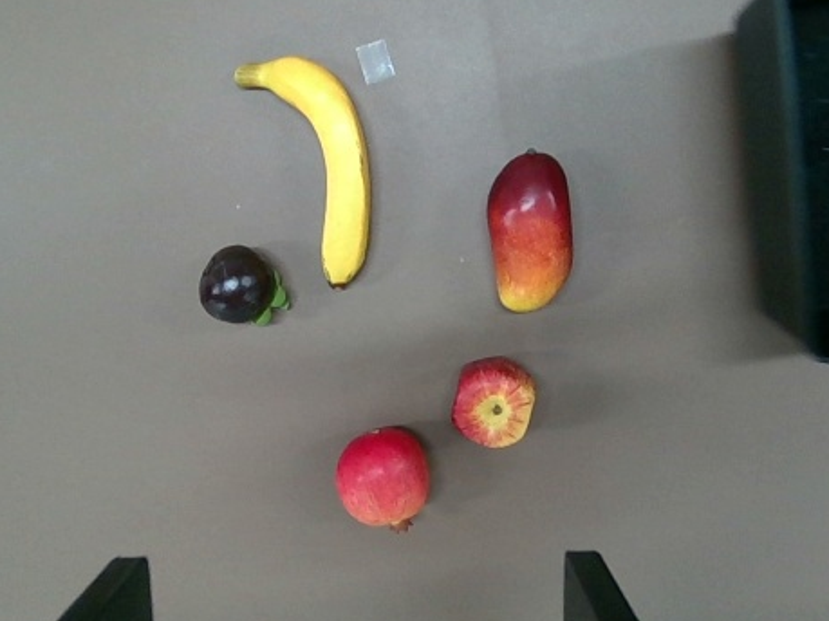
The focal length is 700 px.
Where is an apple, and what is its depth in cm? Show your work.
Pixel: (495, 398)
Edge pixels: (485, 444), (503, 356)
Apparent size = sqrt((503 - 485)^2 + (444 - 356)^2) = 90 px
Actual size: about 7.1 cm
Depth = focal length * actual size / apparent size = 700 * 7.1 / 90 = 55.2 cm
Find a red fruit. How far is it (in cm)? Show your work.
Pixel: (383, 468)
Edge pixels: (382, 428), (382, 524)
Apparent size = 524 - 428 = 96 px
Actual size: about 7.5 cm
Depth = focal length * actual size / apparent size = 700 * 7.5 / 96 = 54.7 cm
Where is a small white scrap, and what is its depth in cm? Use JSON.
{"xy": [374, 58], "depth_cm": 55.1}
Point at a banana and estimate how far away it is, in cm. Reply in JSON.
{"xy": [302, 82], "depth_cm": 53.2}
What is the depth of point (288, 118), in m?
0.565
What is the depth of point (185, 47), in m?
0.560
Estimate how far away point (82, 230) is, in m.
0.595
